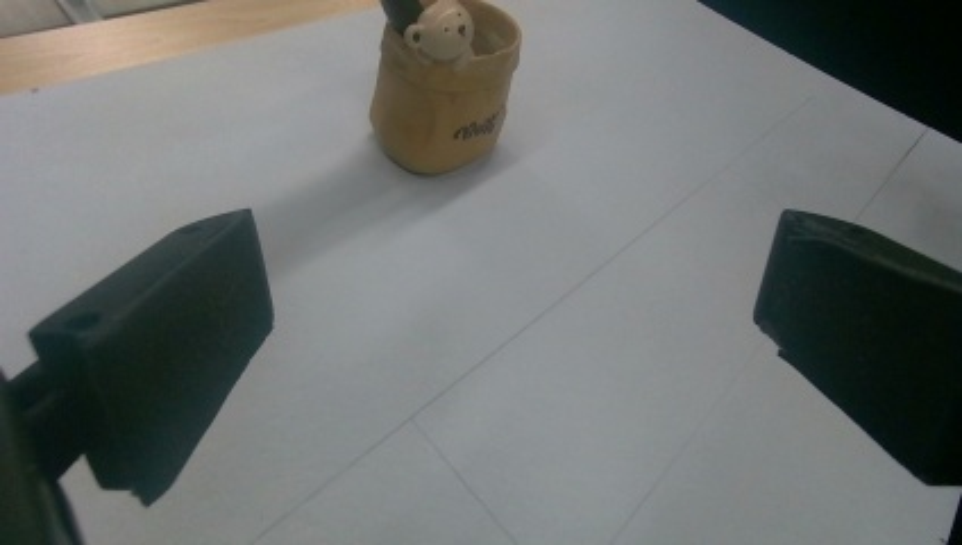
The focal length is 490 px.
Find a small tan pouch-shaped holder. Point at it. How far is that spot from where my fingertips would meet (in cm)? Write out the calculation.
Where the fingertips would meet: at (502, 251), depth ≈ 10.8 cm
Small tan pouch-shaped holder: at (443, 96), depth ≈ 26.2 cm
Forward = object depth - fingertip depth = 26.2 - 10.8 = 15.4 cm
Right of the fingertips ≈ -2.5 cm
Down from the fingertips ≈ -8.9 cm
Straight-line distance = √(forward² + right² + down²) = √(15.4² + (-2.5)² + (-8.9)²) = 18.0 cm
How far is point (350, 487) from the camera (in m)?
0.194
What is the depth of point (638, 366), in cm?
25.3
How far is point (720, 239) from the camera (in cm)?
32.2
